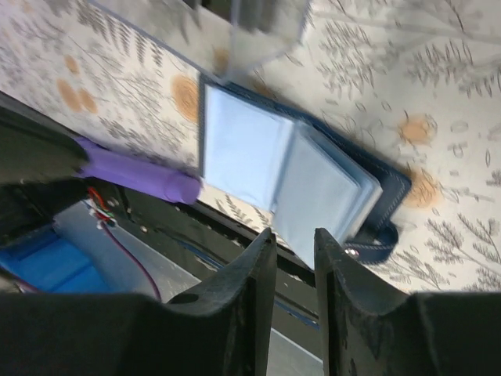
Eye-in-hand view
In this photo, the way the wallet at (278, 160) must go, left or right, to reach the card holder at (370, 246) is right.
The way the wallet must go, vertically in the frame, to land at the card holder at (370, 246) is down.
